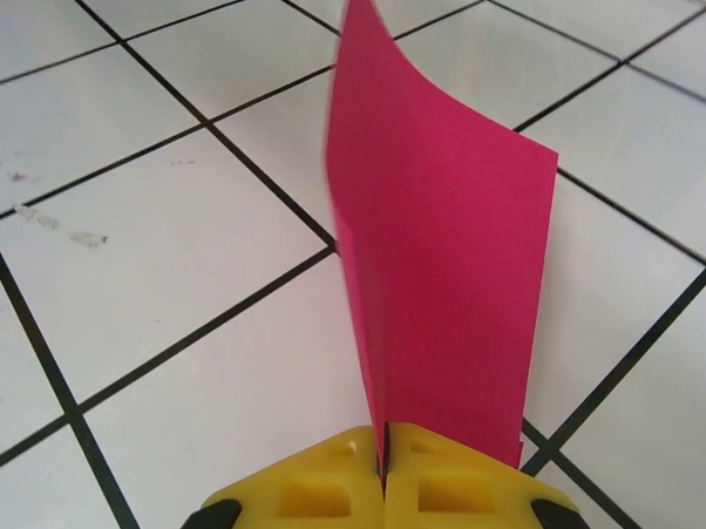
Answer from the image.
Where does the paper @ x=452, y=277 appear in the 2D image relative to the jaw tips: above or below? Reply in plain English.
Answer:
The paper @ x=452, y=277 appears above the jaw tips in the 2D image.
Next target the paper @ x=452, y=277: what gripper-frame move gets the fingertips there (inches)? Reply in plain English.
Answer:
In gripper coordinates, the offset from the fingertips to the paper @ x=452, y=277 is 0.9 in to the right, 0.3 in up and 2.6 in forward.
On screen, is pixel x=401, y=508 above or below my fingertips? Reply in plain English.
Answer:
In the camera image, pixel x=401, y=508 is below the fingertips.
